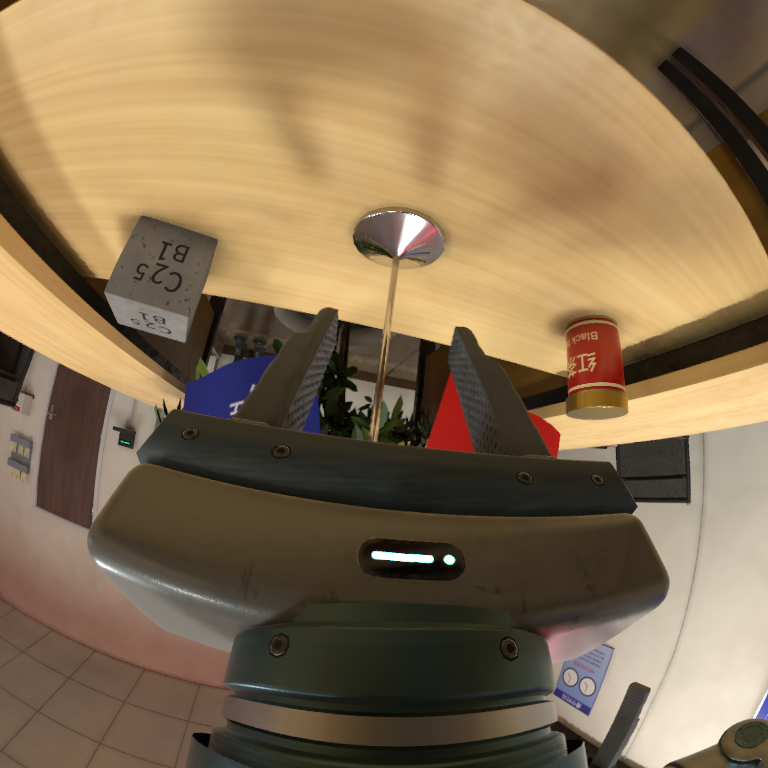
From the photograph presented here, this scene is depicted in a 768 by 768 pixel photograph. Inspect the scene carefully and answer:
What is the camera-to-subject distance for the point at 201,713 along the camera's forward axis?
1.540 meters

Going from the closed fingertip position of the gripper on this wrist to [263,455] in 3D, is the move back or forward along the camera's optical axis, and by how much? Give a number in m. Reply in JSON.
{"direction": "back", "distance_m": 0.135}

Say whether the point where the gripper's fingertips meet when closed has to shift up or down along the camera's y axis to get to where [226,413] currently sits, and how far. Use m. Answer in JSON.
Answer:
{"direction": "down", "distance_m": 0.054}

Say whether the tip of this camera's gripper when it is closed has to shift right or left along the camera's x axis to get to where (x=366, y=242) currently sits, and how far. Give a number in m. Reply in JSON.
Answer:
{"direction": "left", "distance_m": 0.023}

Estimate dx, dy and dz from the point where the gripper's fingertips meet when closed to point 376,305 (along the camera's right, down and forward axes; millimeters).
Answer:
(-17, -76, 238)

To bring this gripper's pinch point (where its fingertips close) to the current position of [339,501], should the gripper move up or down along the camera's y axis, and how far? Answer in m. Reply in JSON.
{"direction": "down", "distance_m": 0.055}

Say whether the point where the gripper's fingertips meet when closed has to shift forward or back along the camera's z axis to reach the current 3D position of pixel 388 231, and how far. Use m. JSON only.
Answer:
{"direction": "forward", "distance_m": 0.070}

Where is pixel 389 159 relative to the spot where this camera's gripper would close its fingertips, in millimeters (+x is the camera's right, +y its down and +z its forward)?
(-3, -136, 3)

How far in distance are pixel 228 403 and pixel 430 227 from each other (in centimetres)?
22.5

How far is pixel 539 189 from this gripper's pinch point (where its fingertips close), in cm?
16.6

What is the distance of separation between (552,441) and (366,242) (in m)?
0.249

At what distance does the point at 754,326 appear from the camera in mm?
243

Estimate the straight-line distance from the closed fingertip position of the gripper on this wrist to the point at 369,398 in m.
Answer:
0.956

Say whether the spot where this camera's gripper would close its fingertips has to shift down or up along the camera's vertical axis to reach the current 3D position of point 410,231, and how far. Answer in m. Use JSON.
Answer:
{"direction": "up", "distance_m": 0.104}

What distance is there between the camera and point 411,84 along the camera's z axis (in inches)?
5.70

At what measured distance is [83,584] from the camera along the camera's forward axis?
185.1cm

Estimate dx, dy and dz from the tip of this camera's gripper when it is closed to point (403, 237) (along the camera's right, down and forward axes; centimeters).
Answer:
(1.1, -10.0, 7.3)

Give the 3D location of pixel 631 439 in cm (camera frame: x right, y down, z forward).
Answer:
(71.6, 16.1, 77.3)

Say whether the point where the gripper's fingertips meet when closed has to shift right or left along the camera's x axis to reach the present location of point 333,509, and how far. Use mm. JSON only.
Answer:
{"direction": "left", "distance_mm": 16}

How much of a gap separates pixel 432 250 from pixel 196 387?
248 millimetres
